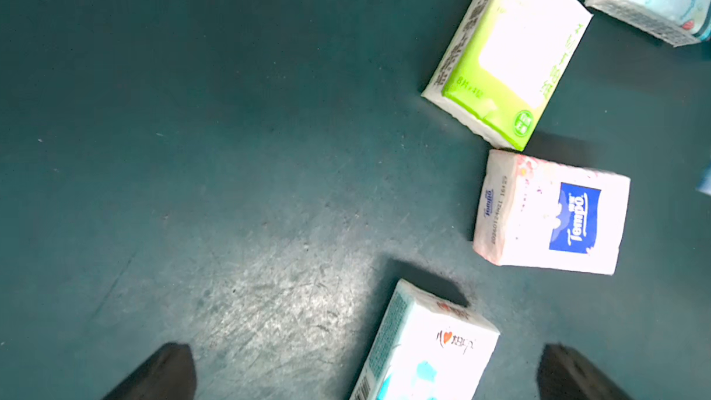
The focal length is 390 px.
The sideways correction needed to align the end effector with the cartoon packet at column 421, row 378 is 2.4 cm right.
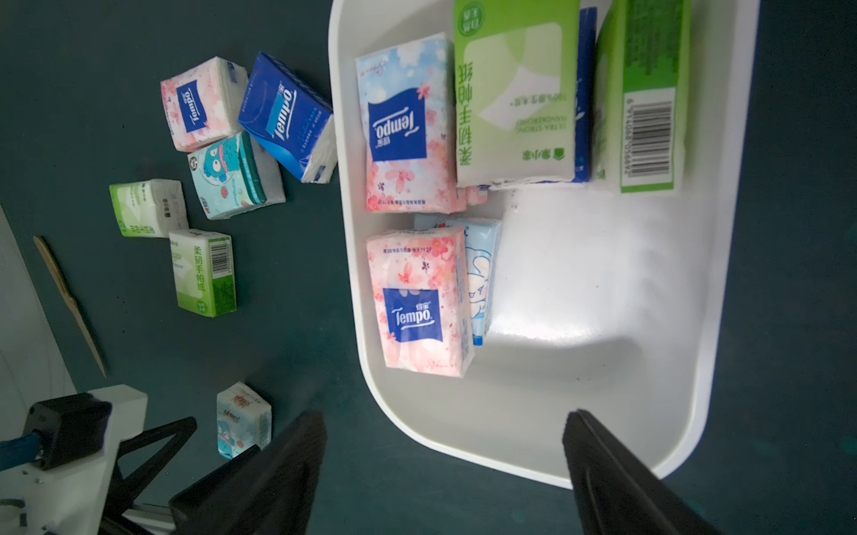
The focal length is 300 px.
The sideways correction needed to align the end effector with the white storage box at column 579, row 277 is 8.5 cm right.
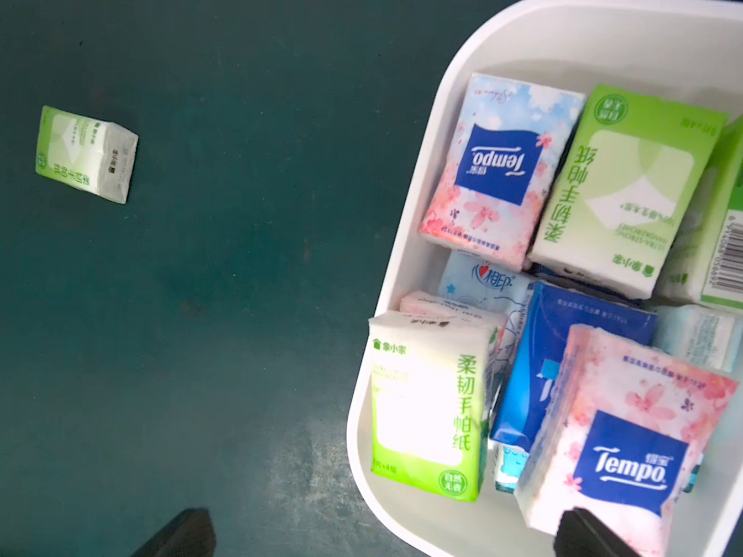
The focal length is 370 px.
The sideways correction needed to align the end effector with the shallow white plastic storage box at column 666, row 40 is 12.1 cm right.
